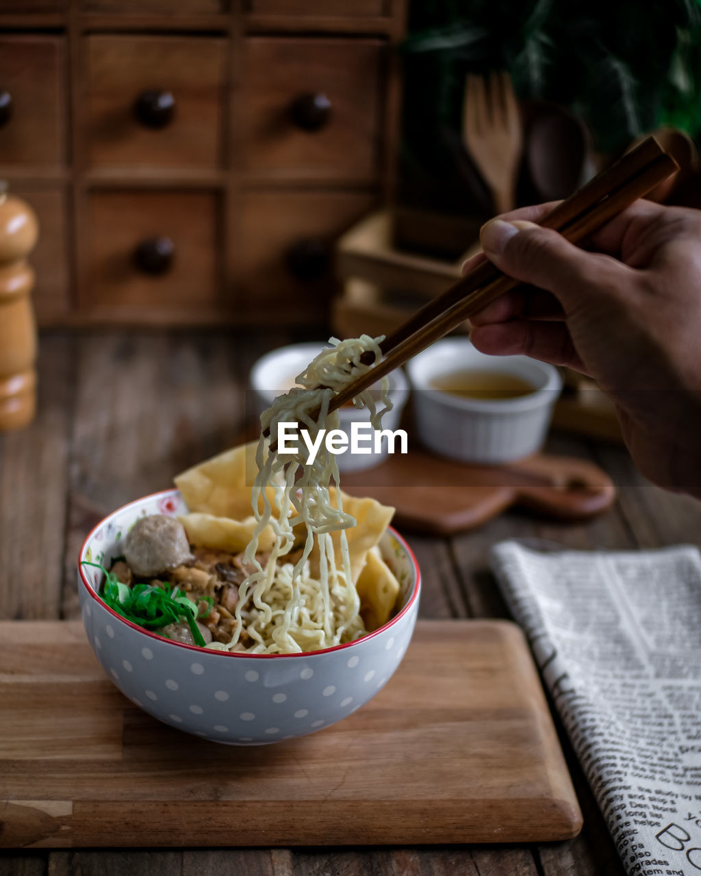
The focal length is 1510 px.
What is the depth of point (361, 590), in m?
0.704
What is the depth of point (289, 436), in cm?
66.3
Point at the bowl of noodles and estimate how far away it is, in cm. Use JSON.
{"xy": [253, 586], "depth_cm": 69.0}
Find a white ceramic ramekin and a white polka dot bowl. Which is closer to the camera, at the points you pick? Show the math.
White ceramic ramekin: pixel (480, 415), depth ≈ 94.2 cm
White polka dot bowl: pixel (238, 676), depth ≈ 61.8 cm
Compare the depths: 61.8 < 94.2
Closer: white polka dot bowl
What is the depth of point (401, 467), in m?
0.957
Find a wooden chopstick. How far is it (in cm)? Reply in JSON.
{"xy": [497, 284], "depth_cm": 63.6}
